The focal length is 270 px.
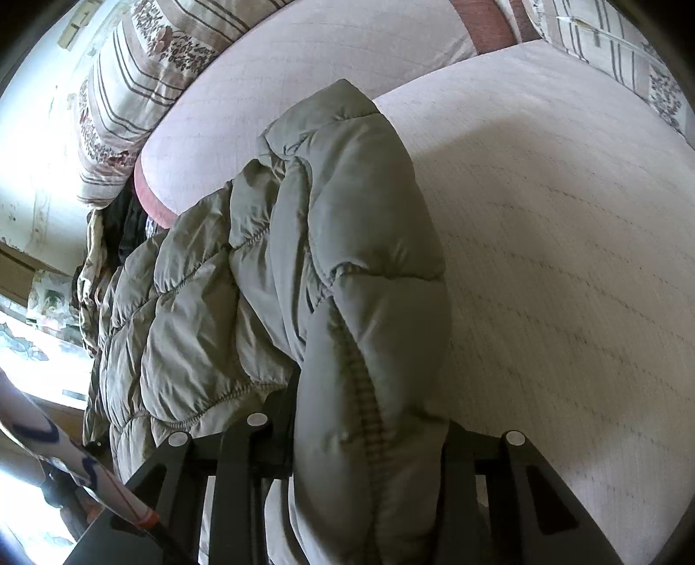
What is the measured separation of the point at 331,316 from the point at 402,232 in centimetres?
3.6

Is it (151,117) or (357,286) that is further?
(151,117)

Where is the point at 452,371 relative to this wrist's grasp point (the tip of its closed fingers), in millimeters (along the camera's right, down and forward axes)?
(61, 5, 11)

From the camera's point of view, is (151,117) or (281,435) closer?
(281,435)

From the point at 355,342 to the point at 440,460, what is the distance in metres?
0.043

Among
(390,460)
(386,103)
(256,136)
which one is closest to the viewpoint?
(390,460)

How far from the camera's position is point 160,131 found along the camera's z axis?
0.332 meters

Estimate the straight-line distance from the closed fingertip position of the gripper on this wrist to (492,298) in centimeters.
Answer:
9.6

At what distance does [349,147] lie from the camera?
99 millimetres

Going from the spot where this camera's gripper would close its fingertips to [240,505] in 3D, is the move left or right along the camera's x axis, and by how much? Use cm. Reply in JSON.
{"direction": "left", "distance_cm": 2.5}

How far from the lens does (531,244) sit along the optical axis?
0.137 metres

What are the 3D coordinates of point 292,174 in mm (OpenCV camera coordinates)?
(-26, -62, 122)

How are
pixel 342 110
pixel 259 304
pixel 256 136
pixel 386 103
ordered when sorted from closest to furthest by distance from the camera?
pixel 342 110 < pixel 259 304 < pixel 386 103 < pixel 256 136

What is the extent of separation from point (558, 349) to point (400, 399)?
0.112 m

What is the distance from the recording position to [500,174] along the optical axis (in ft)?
0.538

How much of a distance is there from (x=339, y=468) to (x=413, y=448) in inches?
0.81

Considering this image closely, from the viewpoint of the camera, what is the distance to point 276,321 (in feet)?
0.439

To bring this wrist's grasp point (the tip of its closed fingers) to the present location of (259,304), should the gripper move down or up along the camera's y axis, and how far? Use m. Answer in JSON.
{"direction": "up", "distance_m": 0.034}

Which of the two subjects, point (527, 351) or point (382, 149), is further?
point (527, 351)

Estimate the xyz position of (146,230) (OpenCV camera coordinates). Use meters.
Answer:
(-0.501, -0.173, 0.523)

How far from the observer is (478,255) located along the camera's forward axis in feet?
0.511

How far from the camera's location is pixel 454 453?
62 millimetres

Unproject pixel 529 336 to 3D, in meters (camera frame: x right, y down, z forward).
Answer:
(0.104, 0.021, 0.123)

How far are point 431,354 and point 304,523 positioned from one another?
6.3 centimetres

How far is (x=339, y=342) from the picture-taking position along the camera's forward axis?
0.075 metres

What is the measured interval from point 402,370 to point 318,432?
0.029 metres

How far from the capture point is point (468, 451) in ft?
0.204
